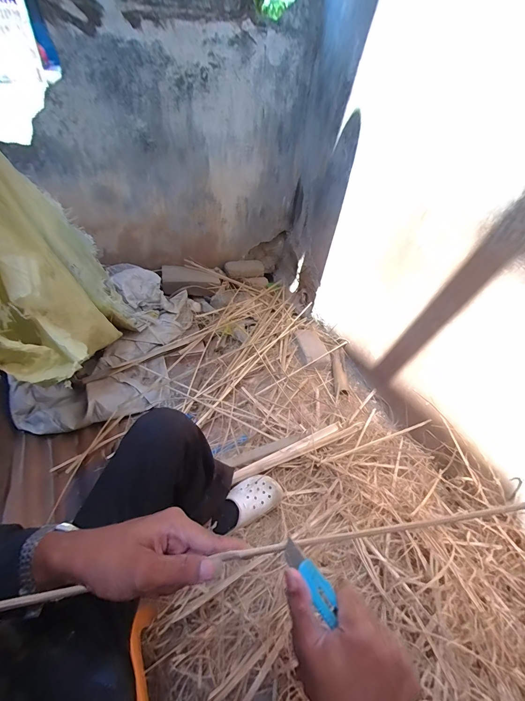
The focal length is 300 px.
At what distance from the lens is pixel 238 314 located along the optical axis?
1.398 m

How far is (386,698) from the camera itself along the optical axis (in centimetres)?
22.5

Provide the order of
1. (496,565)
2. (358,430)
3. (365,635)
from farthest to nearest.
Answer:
(358,430), (496,565), (365,635)

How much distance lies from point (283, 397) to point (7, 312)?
0.838 m

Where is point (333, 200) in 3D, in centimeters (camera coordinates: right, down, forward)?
(28.2, -60.0, 119.6)

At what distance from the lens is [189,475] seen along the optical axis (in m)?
0.505

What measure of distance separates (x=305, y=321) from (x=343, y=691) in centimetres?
128.3

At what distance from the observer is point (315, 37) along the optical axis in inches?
40.90

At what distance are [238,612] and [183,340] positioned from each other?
877mm

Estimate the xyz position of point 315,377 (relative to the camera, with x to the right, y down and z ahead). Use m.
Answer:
(0.220, 0.111, 1.235)

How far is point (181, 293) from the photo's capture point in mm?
1381

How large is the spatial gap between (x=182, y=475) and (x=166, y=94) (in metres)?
1.254

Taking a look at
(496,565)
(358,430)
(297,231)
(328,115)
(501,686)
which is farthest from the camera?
(297,231)

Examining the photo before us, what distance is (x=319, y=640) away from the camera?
0.811 ft

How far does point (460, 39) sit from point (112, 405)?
1.517m

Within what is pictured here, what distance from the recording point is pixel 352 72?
950 mm

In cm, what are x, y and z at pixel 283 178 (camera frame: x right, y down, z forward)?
(9.9, -80.0, 138.7)

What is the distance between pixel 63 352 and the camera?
0.657m

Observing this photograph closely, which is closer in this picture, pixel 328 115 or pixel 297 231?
pixel 328 115

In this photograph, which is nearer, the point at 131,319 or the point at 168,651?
the point at 168,651

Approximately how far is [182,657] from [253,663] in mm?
141

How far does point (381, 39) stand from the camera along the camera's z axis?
86.2 cm

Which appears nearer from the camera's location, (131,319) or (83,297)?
(83,297)
